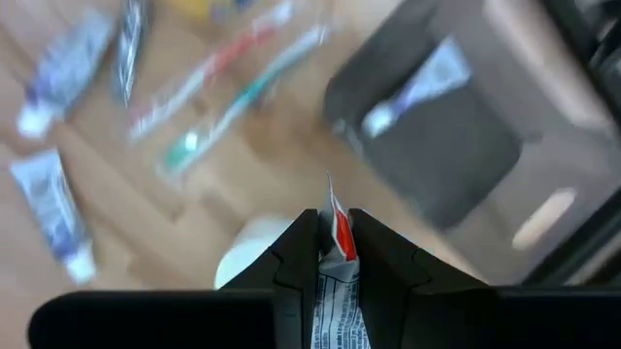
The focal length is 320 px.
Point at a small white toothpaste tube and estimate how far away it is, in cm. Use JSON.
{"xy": [37, 173], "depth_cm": 23.8}
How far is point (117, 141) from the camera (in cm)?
24.8
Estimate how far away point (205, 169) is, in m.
0.260
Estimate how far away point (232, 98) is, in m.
0.255
